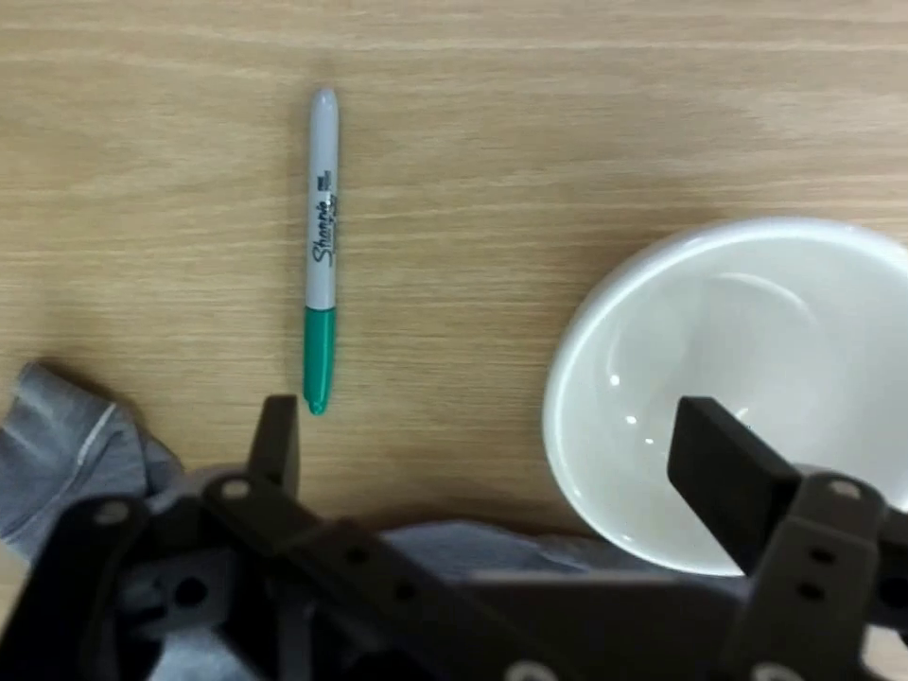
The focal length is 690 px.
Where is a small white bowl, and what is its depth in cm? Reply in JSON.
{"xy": [777, 315], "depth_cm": 27.6}
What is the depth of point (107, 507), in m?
0.11
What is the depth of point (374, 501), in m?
0.33
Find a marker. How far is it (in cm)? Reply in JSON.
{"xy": [323, 114], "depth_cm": 26.3}
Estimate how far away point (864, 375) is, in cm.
25.7
